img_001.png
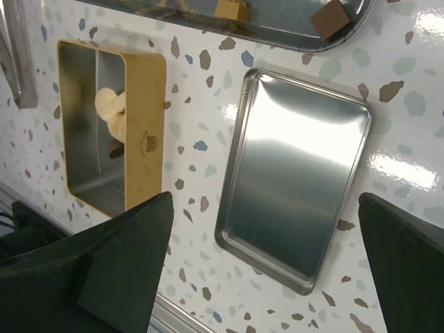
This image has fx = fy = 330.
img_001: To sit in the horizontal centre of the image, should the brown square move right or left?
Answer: Left
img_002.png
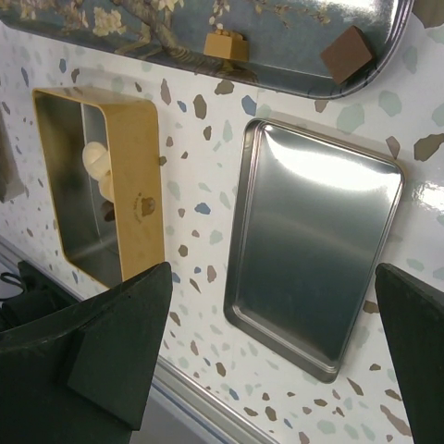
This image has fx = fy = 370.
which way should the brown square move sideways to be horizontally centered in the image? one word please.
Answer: Left
